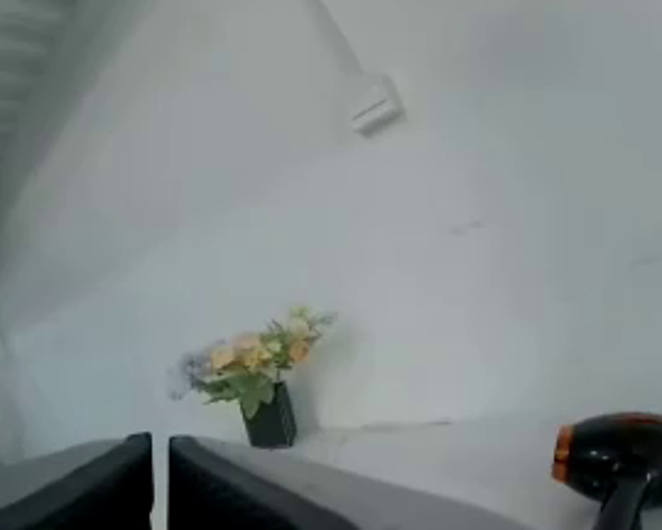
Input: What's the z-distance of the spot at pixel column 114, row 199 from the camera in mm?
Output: 1175 millimetres
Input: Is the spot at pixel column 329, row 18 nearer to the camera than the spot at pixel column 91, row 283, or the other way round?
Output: the spot at pixel column 329, row 18
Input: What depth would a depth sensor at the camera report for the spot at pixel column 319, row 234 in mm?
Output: 808 millimetres
